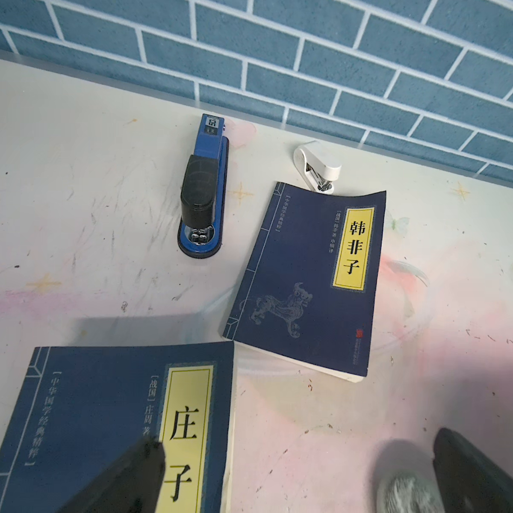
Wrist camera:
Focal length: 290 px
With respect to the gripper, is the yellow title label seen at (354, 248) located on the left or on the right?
Right

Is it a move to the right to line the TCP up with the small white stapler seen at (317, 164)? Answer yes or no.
Yes

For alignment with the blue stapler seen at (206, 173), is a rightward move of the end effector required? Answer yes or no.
No

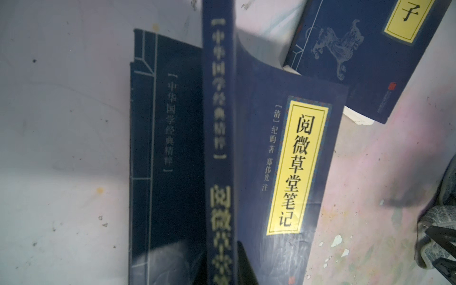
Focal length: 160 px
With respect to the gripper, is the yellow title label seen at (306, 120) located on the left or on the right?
Right

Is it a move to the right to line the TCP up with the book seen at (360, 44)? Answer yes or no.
Yes

